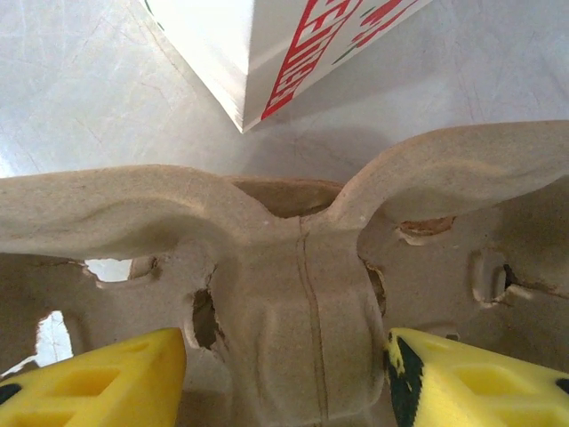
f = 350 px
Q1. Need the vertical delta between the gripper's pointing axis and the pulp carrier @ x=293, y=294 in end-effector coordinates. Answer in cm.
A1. 2 up

